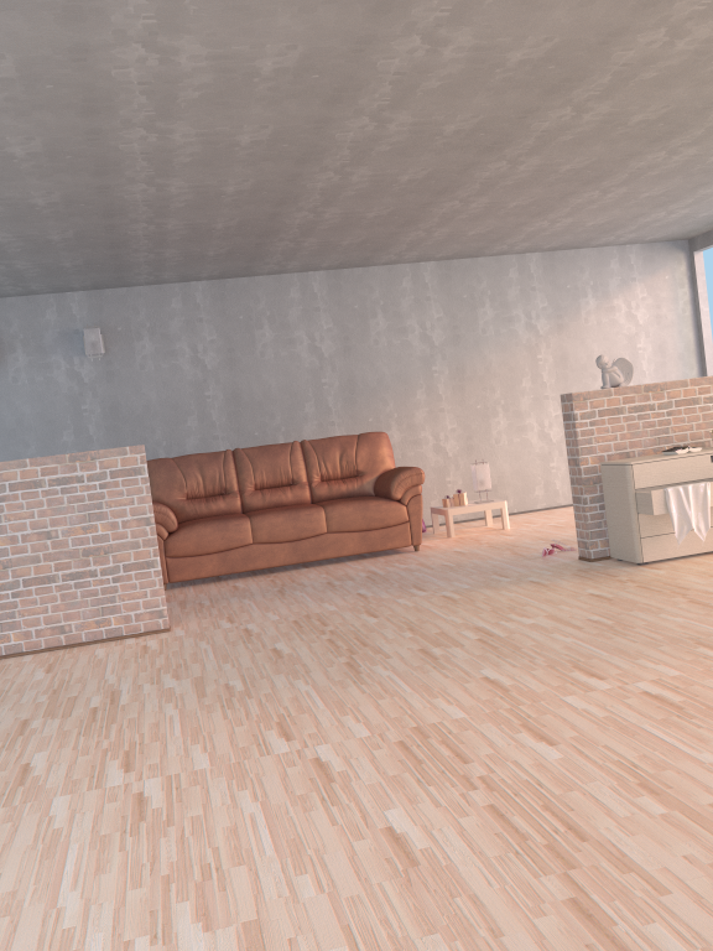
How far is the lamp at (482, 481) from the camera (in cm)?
951.0
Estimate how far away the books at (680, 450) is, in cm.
666.2
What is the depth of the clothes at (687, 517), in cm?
627.2
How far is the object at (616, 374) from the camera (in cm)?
694.0
